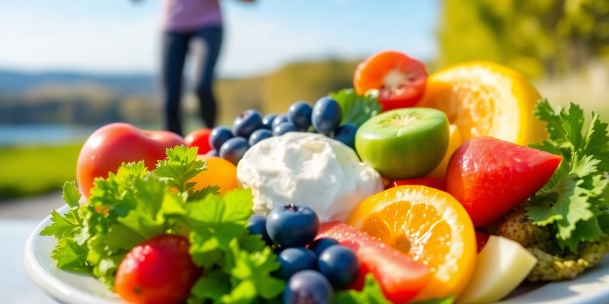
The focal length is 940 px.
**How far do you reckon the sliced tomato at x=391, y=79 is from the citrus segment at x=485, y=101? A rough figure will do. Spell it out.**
Five centimetres

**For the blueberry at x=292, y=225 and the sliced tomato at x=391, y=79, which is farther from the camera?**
The sliced tomato

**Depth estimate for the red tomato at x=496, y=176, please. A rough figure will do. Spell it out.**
Forty centimetres

